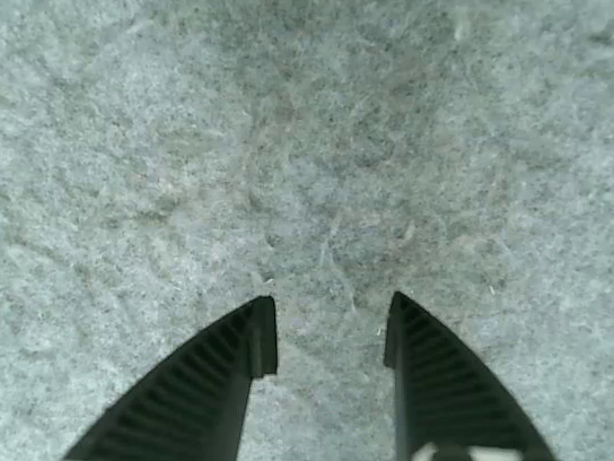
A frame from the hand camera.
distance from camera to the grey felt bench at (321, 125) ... 16 centimetres.
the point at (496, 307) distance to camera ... 18 centimetres.
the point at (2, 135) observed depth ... 16 centimetres.
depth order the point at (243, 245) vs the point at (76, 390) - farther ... The point at (76, 390).
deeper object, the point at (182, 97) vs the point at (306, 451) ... The point at (306, 451).
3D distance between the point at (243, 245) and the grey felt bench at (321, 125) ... 5 centimetres.
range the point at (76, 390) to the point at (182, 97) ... 14 centimetres.
